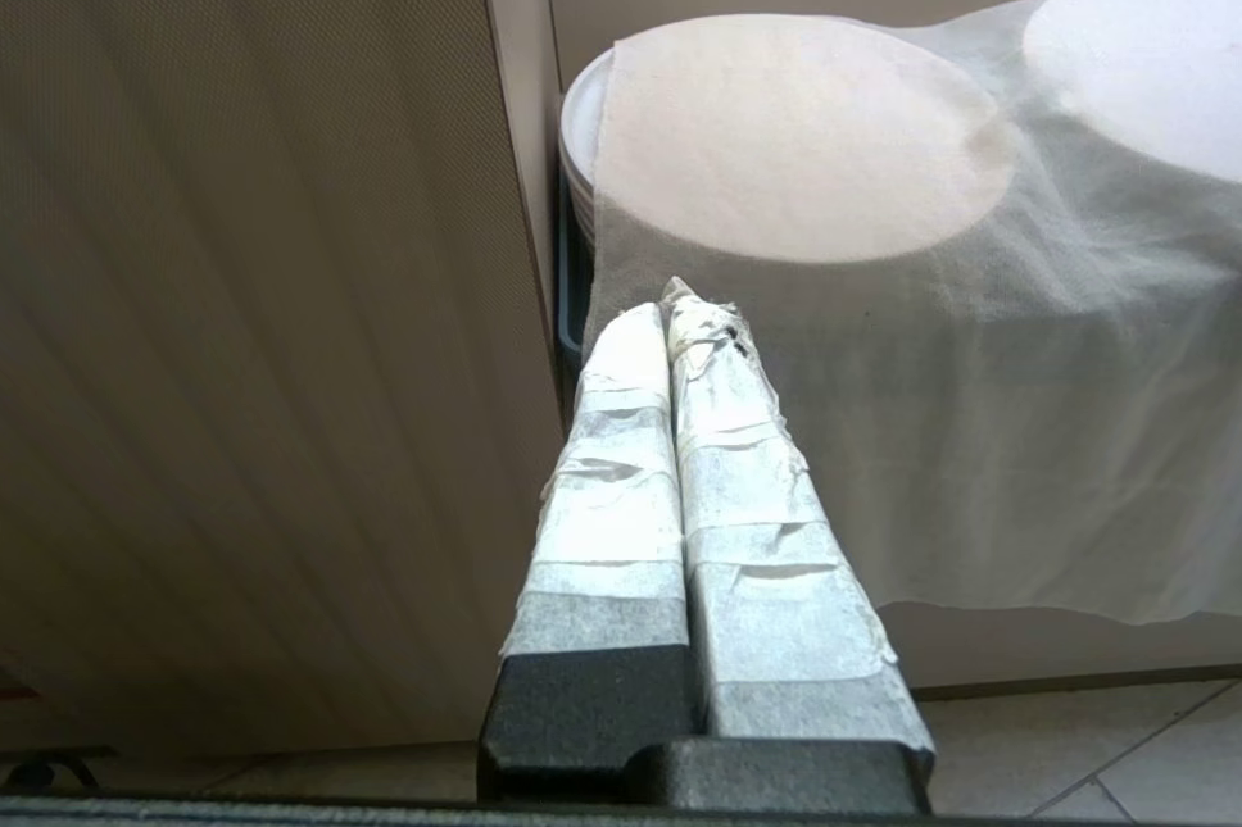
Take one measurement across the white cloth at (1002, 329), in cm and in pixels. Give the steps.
Physical span ≈ 39.3 cm
Edge pixels: (1002, 5), (1002, 607)
Apparent span = 607 - 5 = 602 px
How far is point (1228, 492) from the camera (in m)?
0.463
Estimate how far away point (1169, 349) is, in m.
0.395
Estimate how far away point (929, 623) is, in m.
0.582
